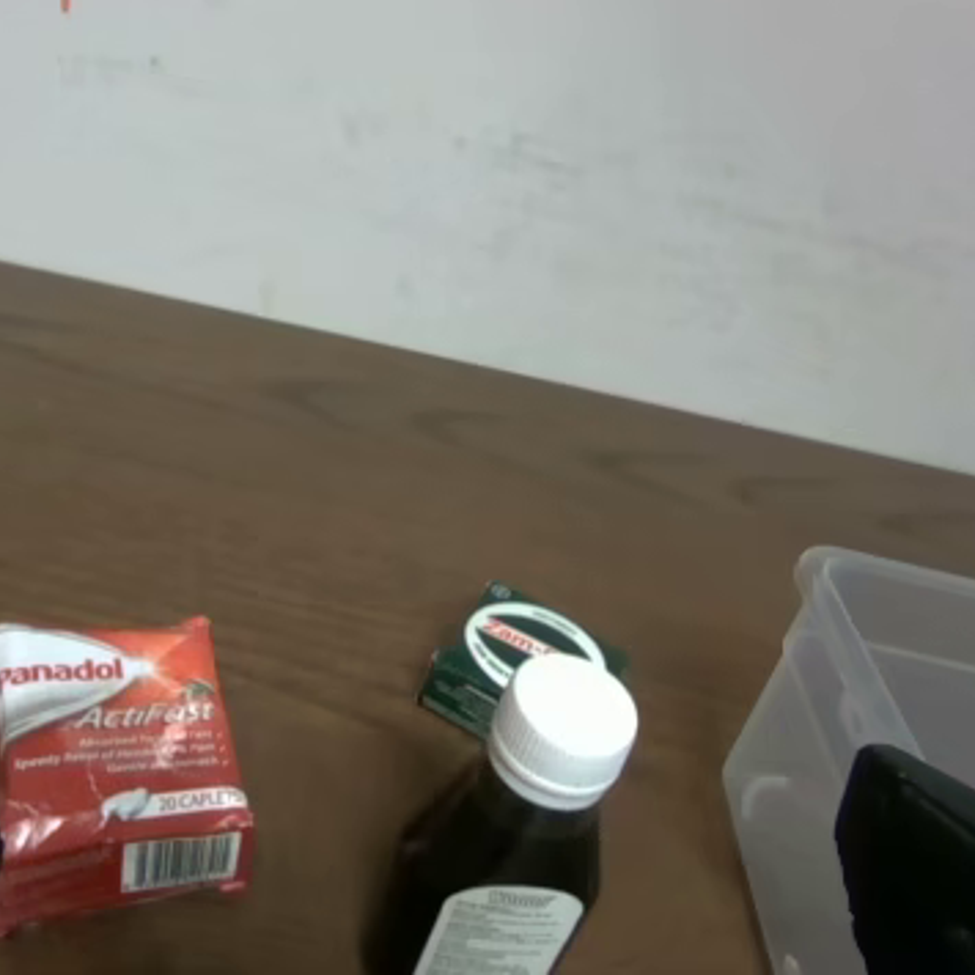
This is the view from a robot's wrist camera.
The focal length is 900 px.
> How wide should I open the fingers to get around the white cap? Tell me briefly.
Roughly 0.029 m.
> How far into the scene is the small green box, counting from the camera? Tell me briefly.
I'd say 0.349 m.
> Depth estimate for the white cap, please. Tell me briefly.
Somewhere near 0.195 m.
